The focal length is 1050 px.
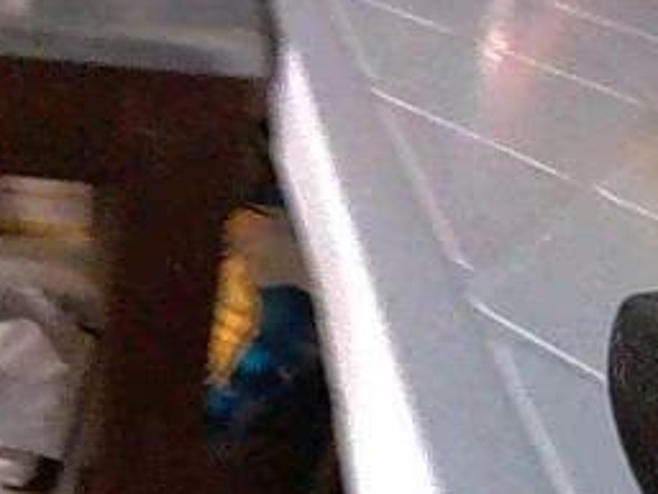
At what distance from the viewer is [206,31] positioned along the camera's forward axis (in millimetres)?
485

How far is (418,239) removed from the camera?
1.097 ft

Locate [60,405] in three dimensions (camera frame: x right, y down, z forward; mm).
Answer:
(-244, 143, 916)

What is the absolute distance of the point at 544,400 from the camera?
268mm

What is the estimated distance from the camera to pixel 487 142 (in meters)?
0.41

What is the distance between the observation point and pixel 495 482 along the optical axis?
0.780 feet

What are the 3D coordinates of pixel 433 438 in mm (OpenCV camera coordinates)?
(24, 45, 248)

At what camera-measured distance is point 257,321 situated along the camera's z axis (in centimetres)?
86.2

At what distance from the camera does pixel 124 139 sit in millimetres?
518

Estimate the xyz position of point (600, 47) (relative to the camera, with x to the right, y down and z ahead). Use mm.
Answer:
(140, -104, 559)

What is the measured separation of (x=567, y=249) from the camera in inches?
13.58

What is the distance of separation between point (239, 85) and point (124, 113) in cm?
6.0

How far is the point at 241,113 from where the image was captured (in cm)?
50.9

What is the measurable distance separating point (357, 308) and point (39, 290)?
0.78 metres
